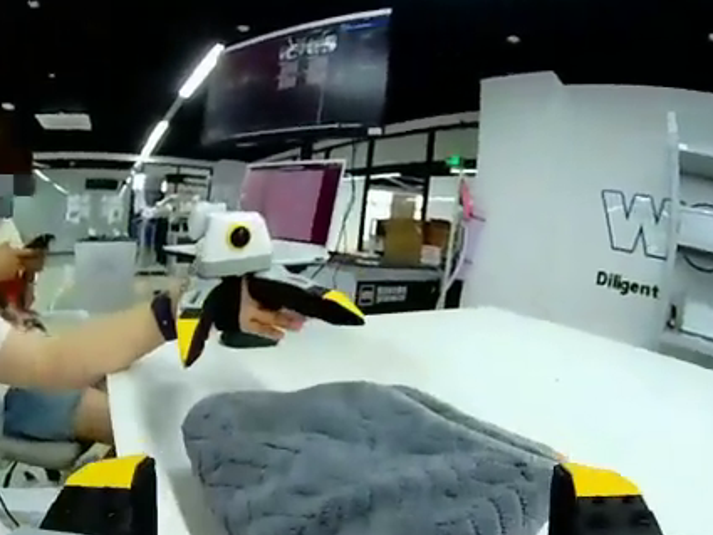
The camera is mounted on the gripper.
The spot at pixel (113, 287) sits 249 centimeters from the camera.
Relative to the camera, the spot at pixel (267, 83) sits at a depth of 85 centimeters.
Between the spot at pixel (155, 331) and the spot at pixel (455, 527), the more distant from the lens is the spot at pixel (155, 331).
